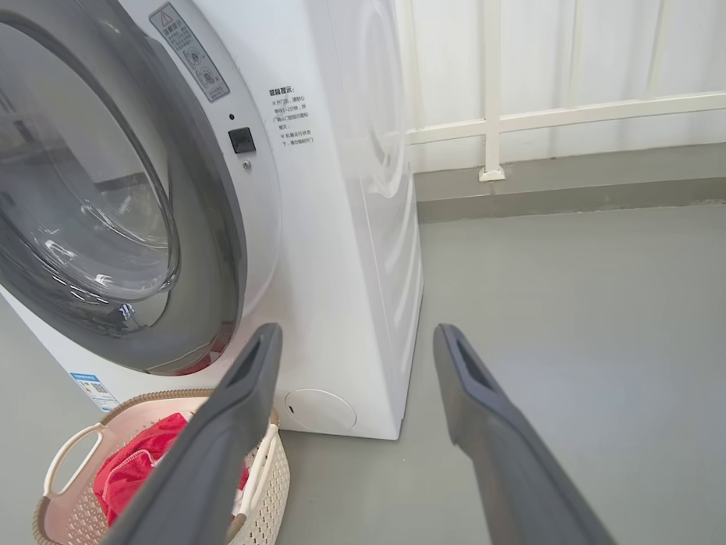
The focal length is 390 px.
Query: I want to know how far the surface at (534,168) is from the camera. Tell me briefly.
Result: In this image, the depth of the surface at (534,168) is roughly 107.6cm.
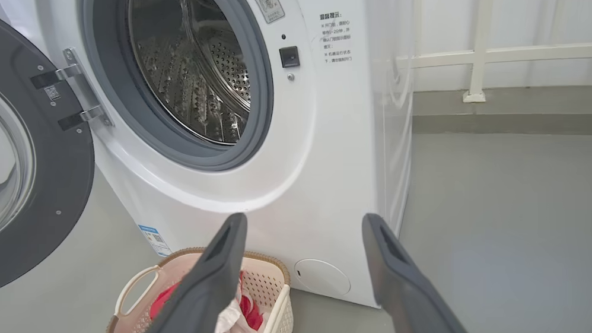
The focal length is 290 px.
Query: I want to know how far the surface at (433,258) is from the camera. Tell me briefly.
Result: In this image, the depth of the surface at (433,258) is roughly 57.7cm.
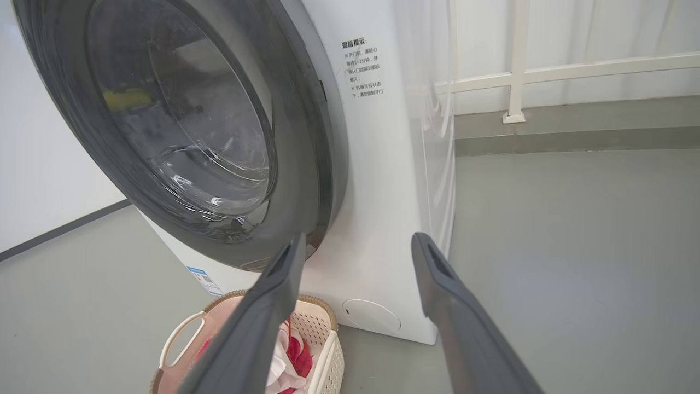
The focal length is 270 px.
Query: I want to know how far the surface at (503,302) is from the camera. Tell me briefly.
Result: In this image, the depth of the surface at (503,302) is roughly 49.1cm.
